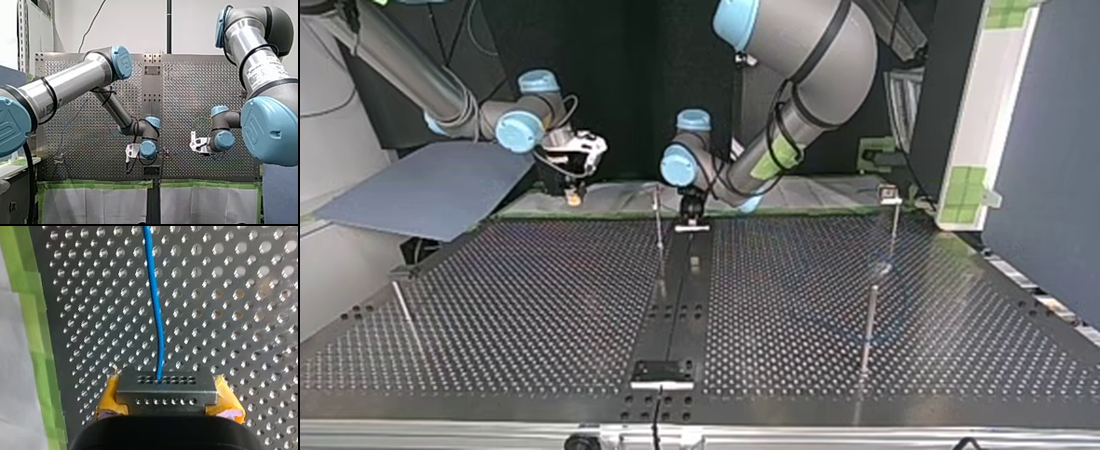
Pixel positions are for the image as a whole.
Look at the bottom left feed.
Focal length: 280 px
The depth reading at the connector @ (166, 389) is 11.3 centimeters.
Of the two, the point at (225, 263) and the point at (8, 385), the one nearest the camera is the point at (225, 263).
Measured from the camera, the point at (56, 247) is 32.3 centimeters away.
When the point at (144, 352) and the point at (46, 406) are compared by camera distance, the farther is the point at (46, 406).
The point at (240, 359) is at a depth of 28.2 centimeters.
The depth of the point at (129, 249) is 28.8 centimeters.
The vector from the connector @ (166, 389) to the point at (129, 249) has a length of 21.0 centimeters.
